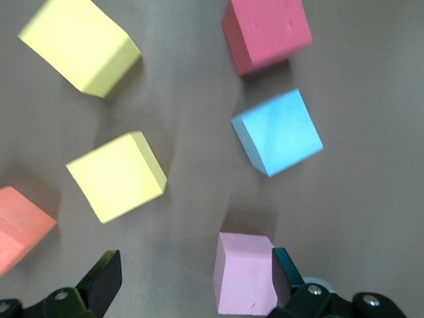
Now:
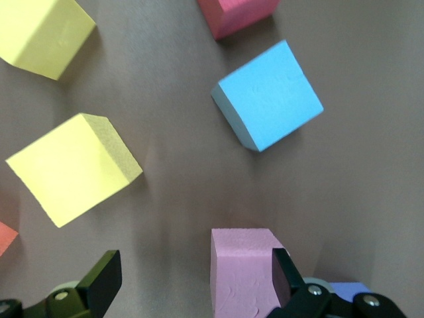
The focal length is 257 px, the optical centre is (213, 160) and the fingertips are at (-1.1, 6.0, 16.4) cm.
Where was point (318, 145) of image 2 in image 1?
[316, 172]
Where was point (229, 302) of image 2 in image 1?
[231, 294]
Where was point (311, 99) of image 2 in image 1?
[314, 138]
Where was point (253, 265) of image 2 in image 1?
[254, 266]
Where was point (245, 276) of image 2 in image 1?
[246, 274]
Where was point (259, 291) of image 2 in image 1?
[256, 287]
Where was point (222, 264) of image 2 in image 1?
[229, 263]
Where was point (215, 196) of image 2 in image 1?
[225, 206]
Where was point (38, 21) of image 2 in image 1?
[105, 59]
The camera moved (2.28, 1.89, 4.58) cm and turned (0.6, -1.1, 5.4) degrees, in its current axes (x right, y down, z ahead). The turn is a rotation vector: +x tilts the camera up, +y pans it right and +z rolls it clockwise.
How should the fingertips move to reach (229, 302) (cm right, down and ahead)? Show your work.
In image 1: (231, 294)
Lens distortion: small
Corrected for the turn = (231, 294) rotated by (-0.6, 1.1, -5.4) degrees = (249, 295)
Parallax in x = 249 − 229 = 20 px
Pixels from centre = 249 − 213 = 36 px
Depth = (focal length × move right − pixels from centre × move ahead) / parallax = (257 × 2.28 − 36 × 4.58) / 20 = (585.96 − 164.88) / 20 = 421.08 / 20 = 21.1 cm
Right of the camera = (x − centre x) × depth / focal length = (229 − 213) × 21.1 / 257 = 1.3 cm
Down from the camera = (y − centre y) × depth / focal length = (302 − 160) × 21.1 / 257 = 11.7 cm
Offset = (right, down, depth) − fingertips = (1.3, 11.7, 21.1) − (-1.1, 6.0, 16.4) = (2.4, 5.7, 4.7) cm
Would the fingertips close on that exact spot? no
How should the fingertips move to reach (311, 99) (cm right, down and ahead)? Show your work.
In image 1: (314, 138)
Lens distortion: small
Corrected for the turn = (314, 138) rotated by (-0.6, 1.1, -5.4) degrees = (317, 131)
Parallax in y = 131 − 99 = 32 px
Pixels from centre = 131 − 160 = -29 px
Depth = (focal length × move down − pixels from centre × move ahead) / parallax = (257 × 1.89 − (-29) × 4.58) / 32 = (485.73 − (-132.82)) / 32 = 618.55 / 32 = 19.3 cm
Right of the camera = (x − centre x) × depth / focal length = (311 − 213) × 19.3 / 257 = 7.4 cm
Down from the camera = (y − centre y) × depth / focal length = (99 − 160) × 19.3 / 257 = -4.6 cm
Offset = (right, down, depth) − fingertips = (7.4, -4.6, 19.3) − (-1.1, 6.0, 16.4) = (8.5, -10.6, 2.9) cm
Would the fingertips close on that exact spot? no
